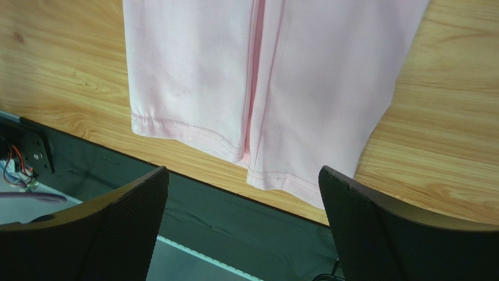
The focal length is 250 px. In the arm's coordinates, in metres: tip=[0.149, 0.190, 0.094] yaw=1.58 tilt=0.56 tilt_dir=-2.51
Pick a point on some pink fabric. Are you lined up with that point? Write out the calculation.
Pink fabric: pixel (262, 76)
Where the gripper would land: (279, 120)
Error right in the picture ≈ -0.016 m
Error up in the picture ≈ 0.038 m
Picture right, in the arm's axes = (cos(yaw), sin(yaw)) = (cos(1.58), sin(1.58)) = (-0.009, 1.000)
Picture up, in the arm's axes = (-sin(yaw), cos(yaw)) = (-1.000, -0.009)
Move = error right × picture right + error up × picture up = -0.016 × (-0.009, 1.000) + 0.038 × (-1.000, -0.009) = (-0.038, -0.016) m
Target = tip + move = (0.149, 0.190) + (-0.038, -0.016) = (0.111, 0.174) m
Distance to move = √((-0.038)² + (-0.016)²) = 0.041 m
Lined up (within 0.02 m)? 0.041 ≥ 0.02, so no
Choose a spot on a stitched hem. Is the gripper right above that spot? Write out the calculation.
Stitched hem: pixel (205, 139)
Where the gripper would land: (279, 120)
Error right in the picture ≈ -0.075 m
Error up in the picture ≈ -0.028 m
Picture right, in the arm's axes = (cos(yaw), sin(yaw)) = (cos(1.58), sin(1.58)) = (-0.009, 1.000)
Picture up, in the arm's axes = (-sin(yaw), cos(yaw)) = (-1.000, -0.009)
Move = error right × picture right + error up × picture up = -0.075 × (-0.009, 1.000) + (-0.028) × (-1.000, -0.009) = (0.029, -0.075) m
Target = tip + move = (0.149, 0.190) + (0.029, -0.075) = (0.178, 0.115) m
Distance to move = √(0.029² + (-0.075)²) = 0.080 m
Lined up (within 0.02 m)? 0.080 ≥ 0.02, so no
